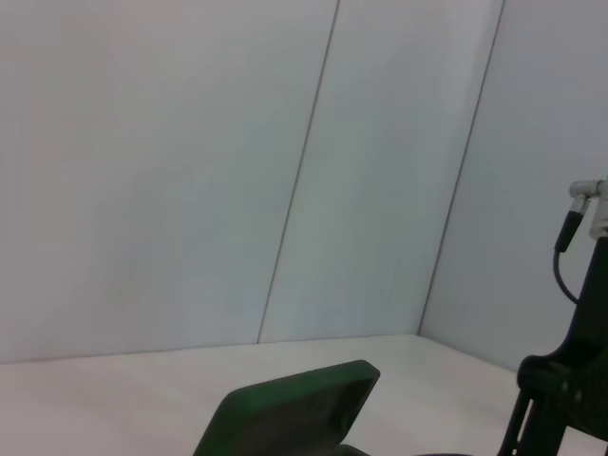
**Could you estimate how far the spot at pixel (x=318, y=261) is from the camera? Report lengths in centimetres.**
The spot at pixel (x=318, y=261) sits about 70.3 cm away.

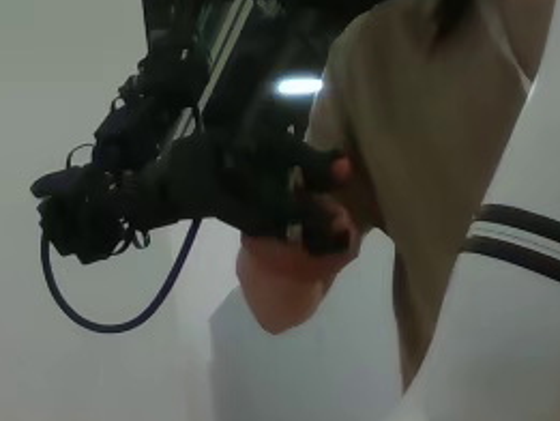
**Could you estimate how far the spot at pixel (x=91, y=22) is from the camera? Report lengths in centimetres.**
The spot at pixel (x=91, y=22) sits about 190.9 cm away.

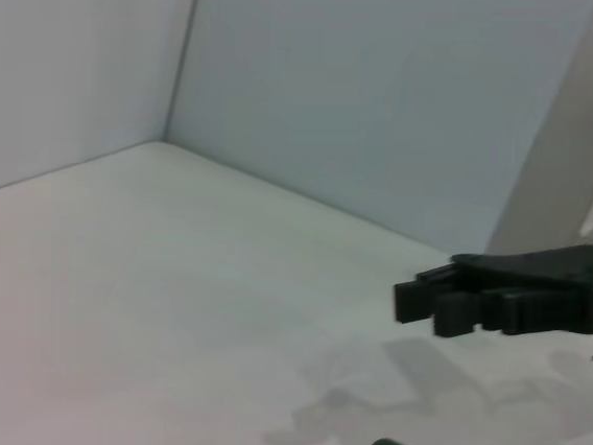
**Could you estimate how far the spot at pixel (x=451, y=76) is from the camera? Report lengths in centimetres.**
The spot at pixel (x=451, y=76) sits about 64.4 cm away.

